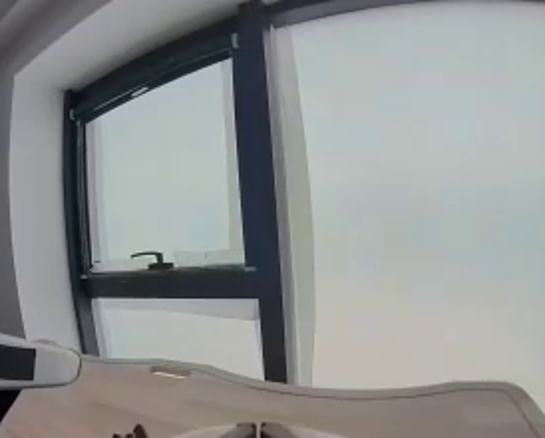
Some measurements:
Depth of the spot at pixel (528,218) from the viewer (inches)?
about 28 inches
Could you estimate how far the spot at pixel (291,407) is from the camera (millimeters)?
about 413 millimeters
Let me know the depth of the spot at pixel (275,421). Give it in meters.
about 0.37 meters
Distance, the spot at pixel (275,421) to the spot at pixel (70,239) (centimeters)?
about 119 centimeters
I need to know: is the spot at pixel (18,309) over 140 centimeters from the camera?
no
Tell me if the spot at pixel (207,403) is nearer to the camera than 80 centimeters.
yes
